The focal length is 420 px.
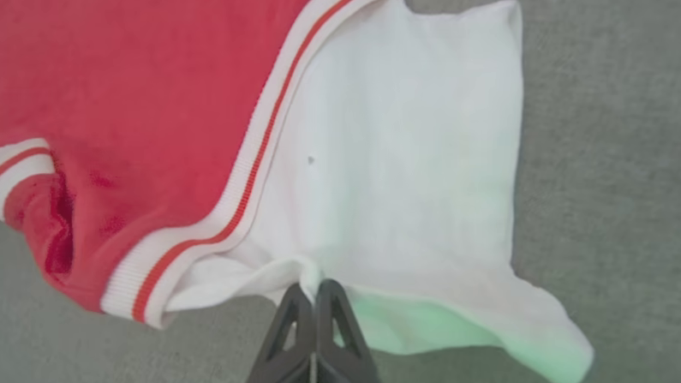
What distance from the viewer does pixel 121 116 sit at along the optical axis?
0.206 metres

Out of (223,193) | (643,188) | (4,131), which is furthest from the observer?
(4,131)

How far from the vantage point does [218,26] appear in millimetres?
205

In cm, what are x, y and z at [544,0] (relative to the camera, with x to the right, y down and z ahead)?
(7.4, -6.9, 16.5)

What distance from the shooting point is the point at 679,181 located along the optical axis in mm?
139

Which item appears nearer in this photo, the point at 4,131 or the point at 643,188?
the point at 643,188

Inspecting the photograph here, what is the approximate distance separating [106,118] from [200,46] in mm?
60

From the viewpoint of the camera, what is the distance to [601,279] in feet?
0.450

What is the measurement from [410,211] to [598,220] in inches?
2.30

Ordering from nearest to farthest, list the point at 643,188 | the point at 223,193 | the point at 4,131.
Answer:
the point at 643,188 → the point at 223,193 → the point at 4,131

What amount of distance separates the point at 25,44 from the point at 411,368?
10.79 inches

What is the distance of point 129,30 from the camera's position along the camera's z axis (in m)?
0.221

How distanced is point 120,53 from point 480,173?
189 mm

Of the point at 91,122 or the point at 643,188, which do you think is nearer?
the point at 643,188

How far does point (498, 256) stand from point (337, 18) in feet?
0.342

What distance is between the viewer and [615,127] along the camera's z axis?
0.482 ft

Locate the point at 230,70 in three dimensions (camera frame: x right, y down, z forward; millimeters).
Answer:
(-51, -56, 196)

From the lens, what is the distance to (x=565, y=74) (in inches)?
6.11

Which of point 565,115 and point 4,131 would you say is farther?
point 4,131

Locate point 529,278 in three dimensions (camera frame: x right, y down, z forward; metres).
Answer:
(0.061, 0.028, 0.141)

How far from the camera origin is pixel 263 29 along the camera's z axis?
19.5cm

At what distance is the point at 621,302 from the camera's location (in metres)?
0.134
